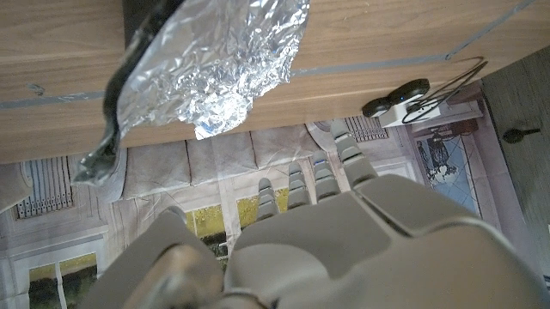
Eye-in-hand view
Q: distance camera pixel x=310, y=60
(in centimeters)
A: Depth: 28.1 cm.
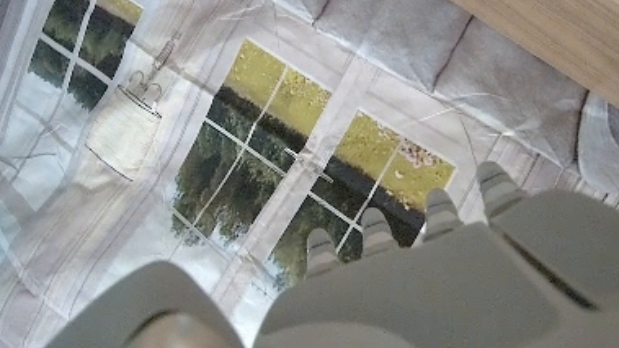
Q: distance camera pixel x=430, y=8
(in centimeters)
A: Depth: 46.6 cm.
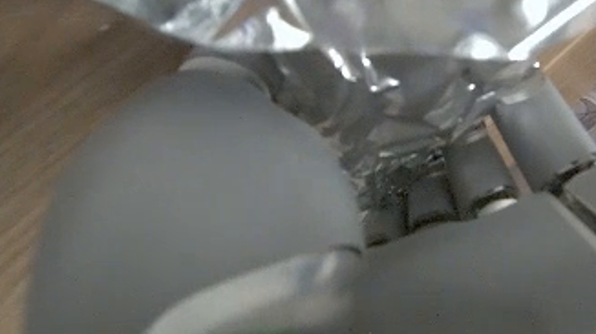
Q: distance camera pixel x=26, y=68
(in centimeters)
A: Depth: 11.8 cm.
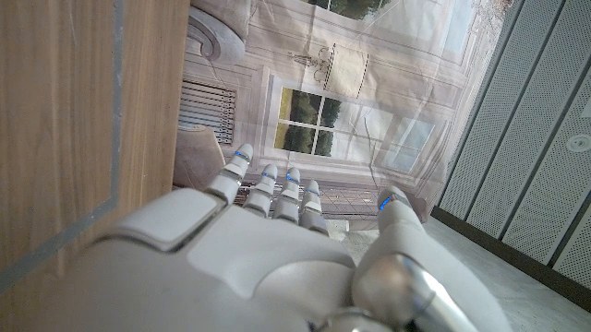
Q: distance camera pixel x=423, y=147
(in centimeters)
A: Depth: 68.3 cm.
